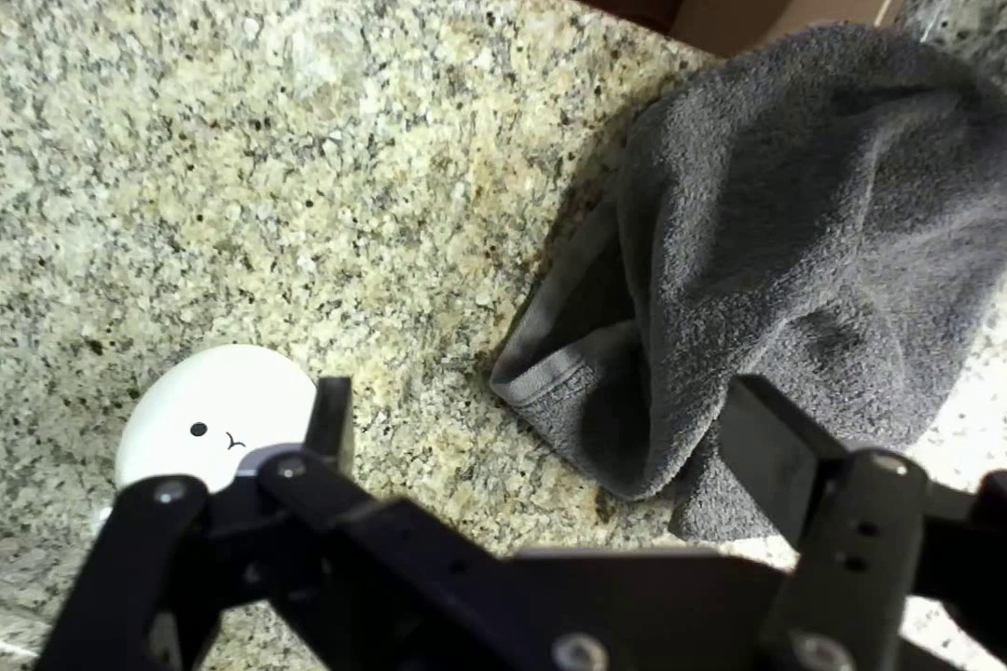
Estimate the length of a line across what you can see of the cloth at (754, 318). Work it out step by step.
Real span ≈ 30.9 cm
Endpoints: (645, 498), (923, 43)
Span in the image = √((923 − 645)² + (498 − 43)²) = 533 px
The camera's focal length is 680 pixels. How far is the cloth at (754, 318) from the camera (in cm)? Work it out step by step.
Depth = focal length × real span ÷ span in the image = 680 × 30.9 ÷ 533 = 39.4 cm
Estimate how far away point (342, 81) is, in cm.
43.9
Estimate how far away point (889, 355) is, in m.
0.40
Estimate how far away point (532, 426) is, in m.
0.47
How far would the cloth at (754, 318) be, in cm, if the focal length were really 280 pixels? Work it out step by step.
Depth = focal length × real span ÷ span in the image = 280 × 30.9 ÷ 533 = 16.2 cm
